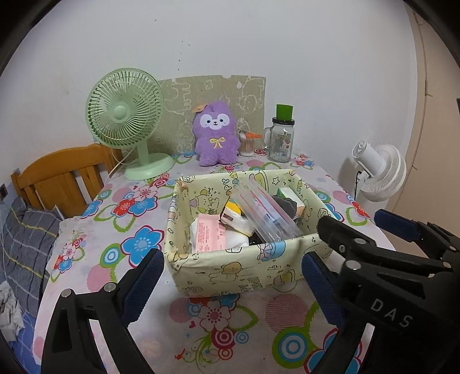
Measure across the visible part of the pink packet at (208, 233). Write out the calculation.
Physical size ≈ 3.7 cm
Edges: (196, 233), (224, 234)
Apparent size = √((224 - 196)² + (234 - 233)²) = 28 px
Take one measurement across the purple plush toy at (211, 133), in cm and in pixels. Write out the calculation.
Physical size ≈ 12.8 cm
Edges: (195, 136), (236, 131)
Apparent size = √((236 - 195)² + (136 - 131)²) = 41 px
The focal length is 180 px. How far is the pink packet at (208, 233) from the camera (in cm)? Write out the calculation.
Depth = focal length · physical size / apparent size = 180 · 3.7 / 28 = 23.8 cm
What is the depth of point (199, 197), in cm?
28.4
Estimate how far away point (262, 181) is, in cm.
28.8
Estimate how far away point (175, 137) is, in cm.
59.7
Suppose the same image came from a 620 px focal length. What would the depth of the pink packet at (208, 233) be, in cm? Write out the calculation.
Depth = focal length · physical size / apparent size = 620 · 3.7 / 28 = 81.9 cm
